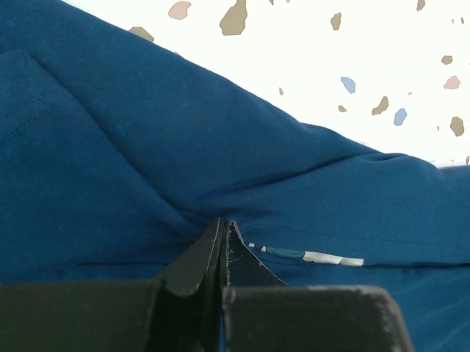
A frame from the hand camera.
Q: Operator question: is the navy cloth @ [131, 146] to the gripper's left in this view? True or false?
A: True.
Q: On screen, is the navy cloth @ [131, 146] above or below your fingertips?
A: Above.
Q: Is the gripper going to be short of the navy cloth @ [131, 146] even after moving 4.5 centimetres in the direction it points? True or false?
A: False.
